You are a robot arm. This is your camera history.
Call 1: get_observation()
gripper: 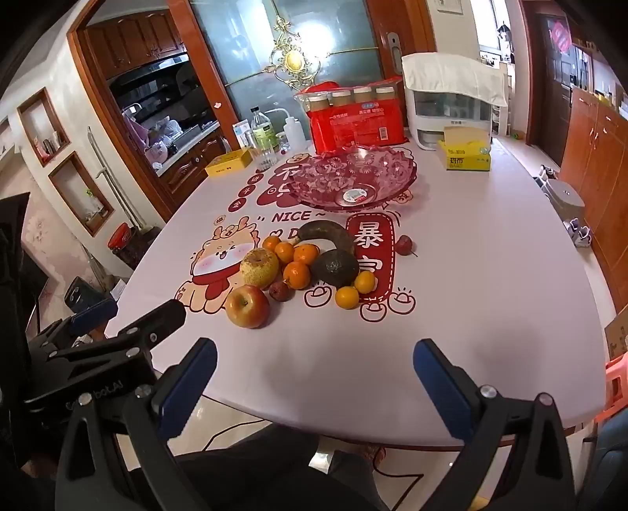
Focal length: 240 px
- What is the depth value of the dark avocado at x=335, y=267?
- around 13.9 inches
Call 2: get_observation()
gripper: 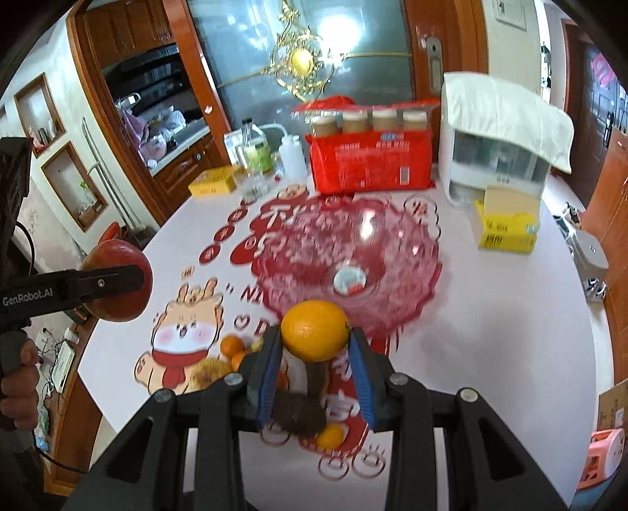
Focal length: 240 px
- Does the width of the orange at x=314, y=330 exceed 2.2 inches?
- no
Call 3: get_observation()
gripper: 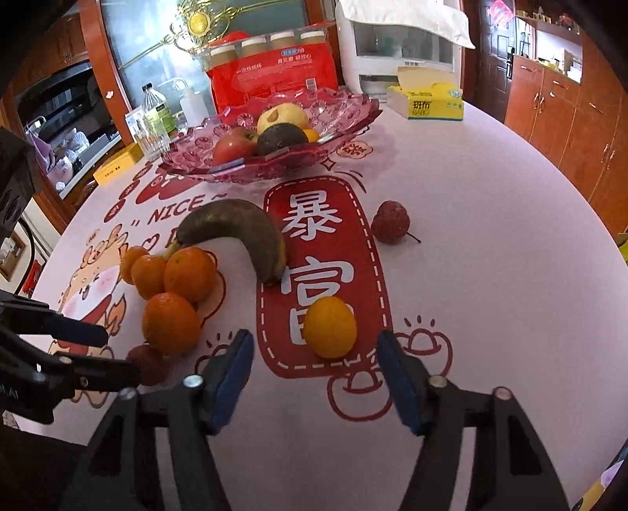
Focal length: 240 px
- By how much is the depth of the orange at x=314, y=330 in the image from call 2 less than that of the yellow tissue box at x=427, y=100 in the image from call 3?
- 8.2 inches
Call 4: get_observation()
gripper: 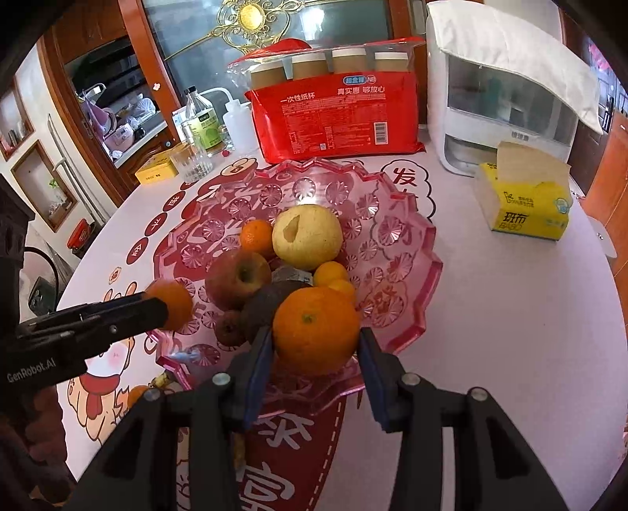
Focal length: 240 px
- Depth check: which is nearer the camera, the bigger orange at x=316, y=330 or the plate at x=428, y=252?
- the bigger orange
